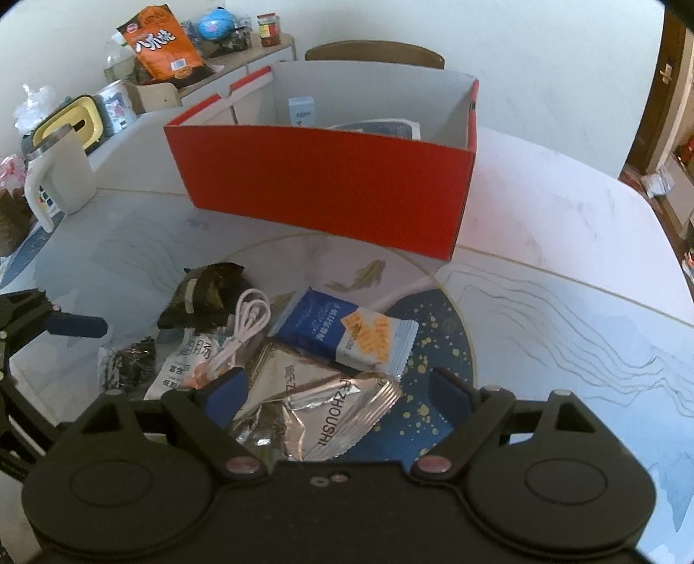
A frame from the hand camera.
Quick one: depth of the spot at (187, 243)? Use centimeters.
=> 30 cm
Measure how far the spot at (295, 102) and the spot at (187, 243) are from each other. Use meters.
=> 0.20 m
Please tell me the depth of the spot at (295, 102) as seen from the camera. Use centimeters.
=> 33 cm
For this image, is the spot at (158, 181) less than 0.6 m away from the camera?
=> yes
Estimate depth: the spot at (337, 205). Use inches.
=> 10 in
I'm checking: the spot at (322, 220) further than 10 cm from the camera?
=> yes
